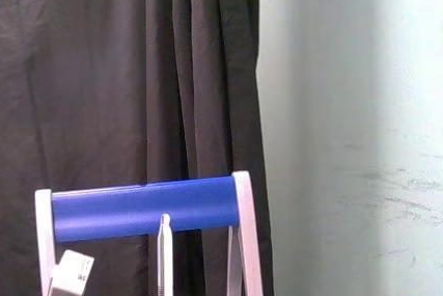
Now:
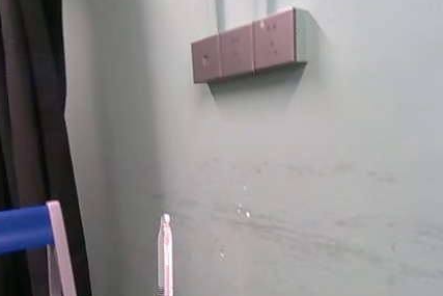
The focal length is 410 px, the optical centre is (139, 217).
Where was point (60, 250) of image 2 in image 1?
[246, 233]
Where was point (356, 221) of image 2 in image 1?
out of view
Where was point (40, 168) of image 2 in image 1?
[224, 139]
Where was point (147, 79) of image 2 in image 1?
[371, 21]
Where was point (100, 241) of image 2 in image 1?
[285, 230]
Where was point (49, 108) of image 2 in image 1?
[238, 67]
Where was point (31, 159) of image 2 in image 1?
[214, 128]
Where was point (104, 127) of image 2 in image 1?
[301, 93]
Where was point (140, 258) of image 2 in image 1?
[338, 254]
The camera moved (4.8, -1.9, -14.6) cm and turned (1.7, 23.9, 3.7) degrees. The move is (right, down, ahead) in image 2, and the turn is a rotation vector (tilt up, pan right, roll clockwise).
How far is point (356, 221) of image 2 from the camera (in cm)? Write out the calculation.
Match in image 1: out of view, so can't triangulate
Estimated depth ≈ 68.3 cm
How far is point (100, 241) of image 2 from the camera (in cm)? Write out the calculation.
Match in image 1: (285, 230)
Lens distortion: small
With the camera's turn undone = (285, 230) rotated by (-1.7, -23.9, -3.7) degrees = (109, 238)
Parallax in x = 109 − 100 = 9 px, too small to triangulate
Estimated depth ≈ 152.4 cm
